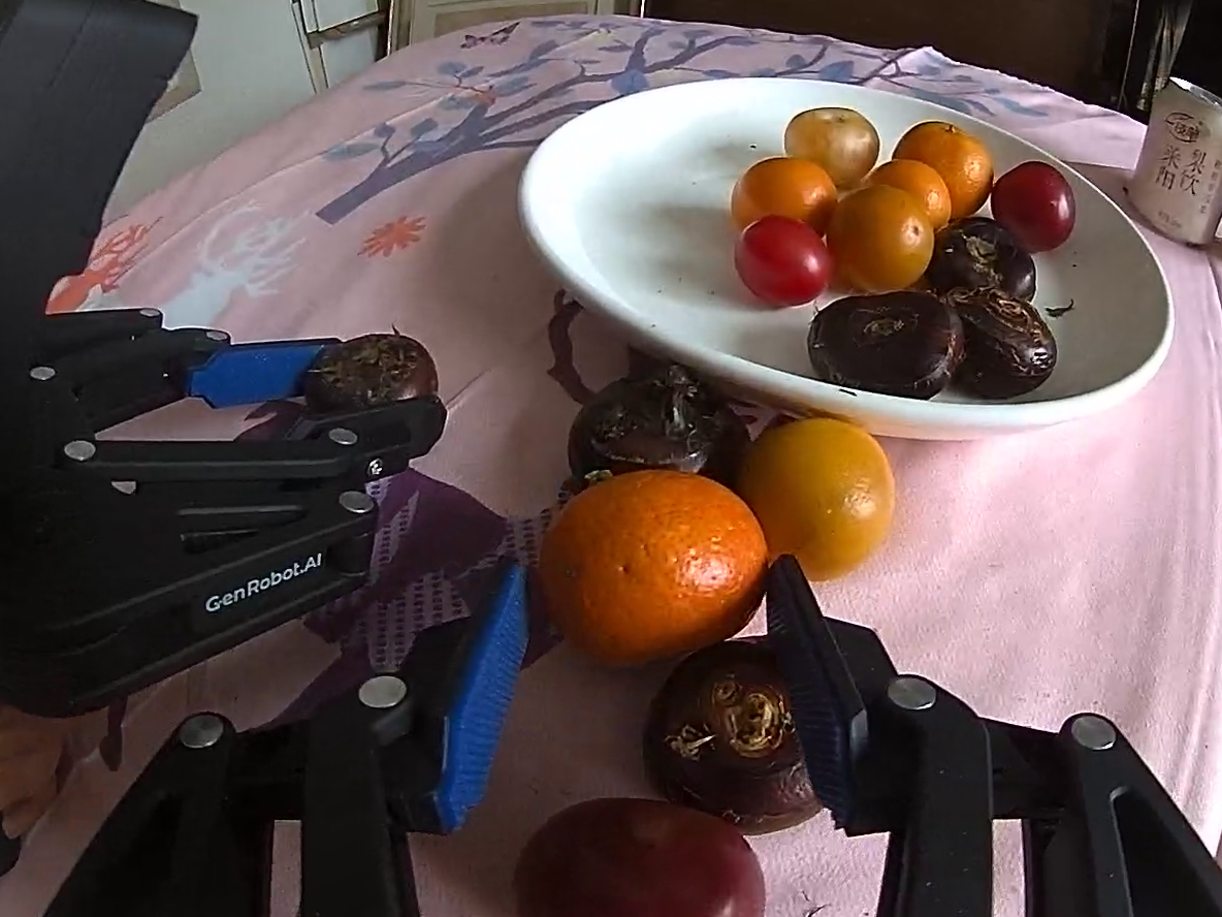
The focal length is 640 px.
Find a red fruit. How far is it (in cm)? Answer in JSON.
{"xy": [637, 898], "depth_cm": 7.2}
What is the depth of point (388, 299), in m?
0.232
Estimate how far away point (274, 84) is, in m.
1.066
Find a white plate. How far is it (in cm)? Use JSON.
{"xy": [625, 194], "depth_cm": 25.9}
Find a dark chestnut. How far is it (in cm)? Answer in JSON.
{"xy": [895, 344], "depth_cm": 15.6}
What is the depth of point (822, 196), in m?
0.207
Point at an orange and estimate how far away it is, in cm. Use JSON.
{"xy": [654, 563], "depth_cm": 10.9}
